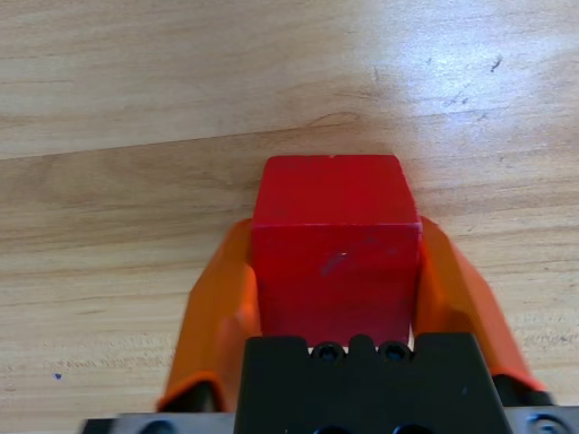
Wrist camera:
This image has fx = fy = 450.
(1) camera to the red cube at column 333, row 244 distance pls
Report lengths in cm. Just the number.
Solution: 10.5
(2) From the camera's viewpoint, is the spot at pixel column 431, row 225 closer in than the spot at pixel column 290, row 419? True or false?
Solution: False.
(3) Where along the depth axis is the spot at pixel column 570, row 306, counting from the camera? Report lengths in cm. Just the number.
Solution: 16.1
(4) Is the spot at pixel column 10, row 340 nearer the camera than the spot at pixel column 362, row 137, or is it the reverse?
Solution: spot at pixel column 362, row 137
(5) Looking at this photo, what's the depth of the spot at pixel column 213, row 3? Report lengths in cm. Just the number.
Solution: 11.7
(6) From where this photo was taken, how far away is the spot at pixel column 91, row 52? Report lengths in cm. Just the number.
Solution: 12.6
